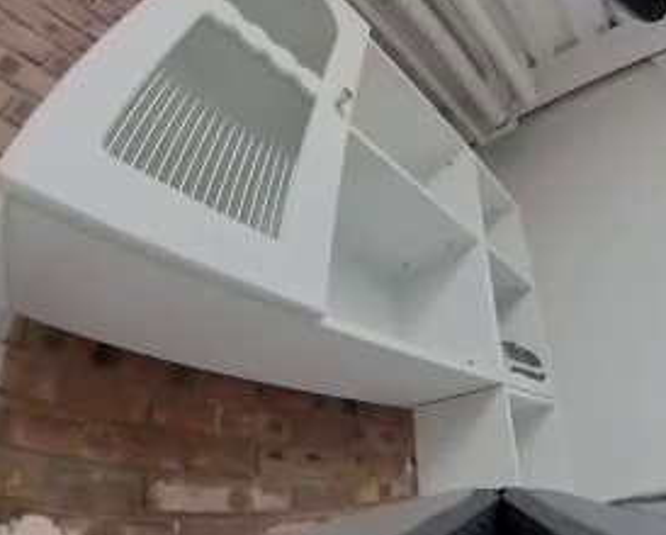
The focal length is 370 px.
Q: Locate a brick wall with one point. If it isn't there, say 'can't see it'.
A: (183,458)
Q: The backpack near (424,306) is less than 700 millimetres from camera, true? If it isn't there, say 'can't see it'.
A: can't see it
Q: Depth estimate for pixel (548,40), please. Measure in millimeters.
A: 1548 millimetres
